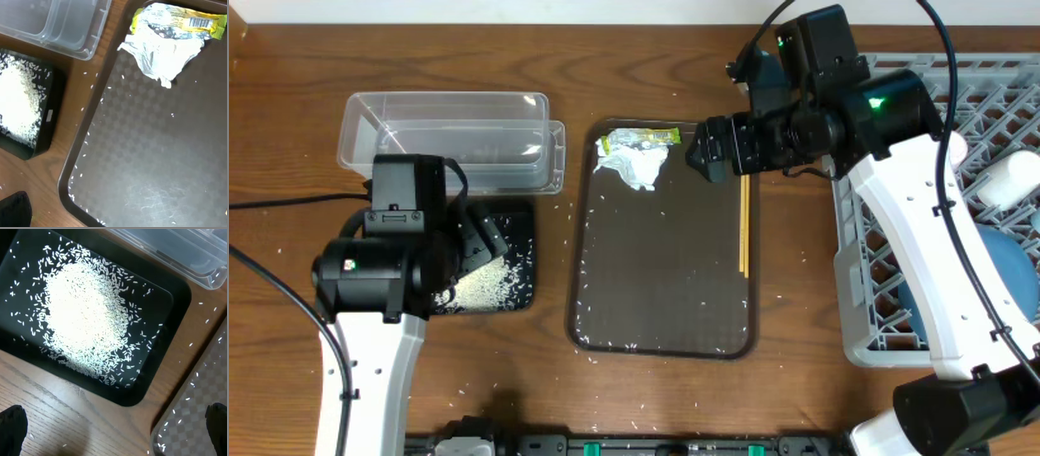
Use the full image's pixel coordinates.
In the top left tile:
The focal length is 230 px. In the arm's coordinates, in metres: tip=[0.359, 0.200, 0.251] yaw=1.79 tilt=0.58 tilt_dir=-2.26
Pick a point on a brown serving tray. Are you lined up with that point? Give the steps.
Brown serving tray: at (183, 162)
Spot straight below the gripper: (206, 153)
Offset right in the image ≈ -0.034 m
Offset up in the image ≈ -0.015 m
Image right, in the arm's axes = (cos(yaw), sin(yaw)) = (cos(1.79), sin(1.79)) = (-0.217, 0.976)
Image up, in the arm's axes = (-sin(yaw), cos(yaw)) = (-0.976, -0.217)
Move = offset right × image right + offset up × image up = -0.034 × (-0.217, 0.976) + (-0.015) × (-0.976, -0.217) = (0.022, -0.030) m
Goal = tip + move = (0.359, 0.200) + (0.022, -0.030) = (0.381, 0.170) m
Length of the move = √(0.022² + (-0.030)²) = 0.037 m
Lined up (within 0.02 m)? 0.037 ≥ 0.02, so no
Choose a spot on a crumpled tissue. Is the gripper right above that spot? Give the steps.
Crumpled tissue: at (162, 55)
Spot straight below the gripper: (206, 153)
Offset right in the image ≈ -0.059 m
Offset up in the image ≈ 0.143 m
Image right, in the arm's axes = (cos(yaw), sin(yaw)) = (cos(1.79), sin(1.79)) = (-0.217, 0.976)
Image up, in the arm's axes = (-sin(yaw), cos(yaw)) = (-0.976, -0.217)
Move = offset right × image right + offset up × image up = -0.059 × (-0.217, 0.976) + 0.143 × (-0.976, -0.217) = (-0.127, -0.089) m
Goal = tip + move = (0.359, 0.200) + (-0.127, -0.089) = (0.232, 0.111) m
Length of the move = √((-0.127)² + (-0.089)²) = 0.155 m
Lined up (within 0.02 m)? 0.155 ≥ 0.02, so no
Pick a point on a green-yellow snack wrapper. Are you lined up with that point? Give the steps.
Green-yellow snack wrapper: at (182, 18)
Spot straight below the gripper: (206, 153)
Offset right in the image ≈ -0.028 m
Offset up in the image ≈ 0.188 m
Image right, in the arm's axes = (cos(yaw), sin(yaw)) = (cos(1.79), sin(1.79)) = (-0.217, 0.976)
Image up, in the arm's axes = (-sin(yaw), cos(yaw)) = (-0.976, -0.217)
Move = offset right × image right + offset up × image up = -0.028 × (-0.217, 0.976) + 0.188 × (-0.976, -0.217) = (-0.177, -0.068) m
Goal = tip + move = (0.359, 0.200) + (-0.177, -0.068) = (0.182, 0.132) m
Length of the move = √((-0.177)² + (-0.068)²) = 0.190 m
Lined up (within 0.02 m)? 0.190 ≥ 0.02, so no
